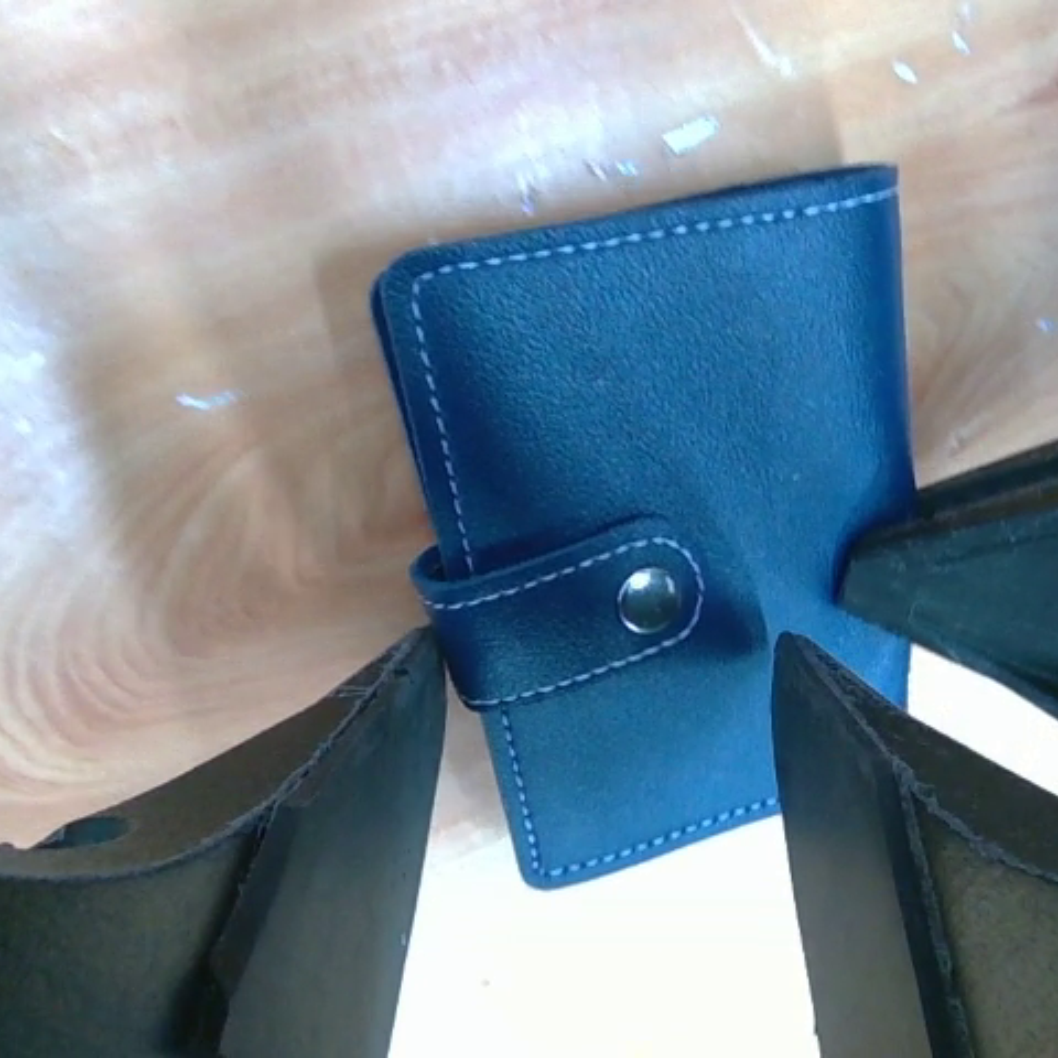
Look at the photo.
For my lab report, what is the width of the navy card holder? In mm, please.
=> 81
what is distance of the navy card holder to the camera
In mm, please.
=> 132
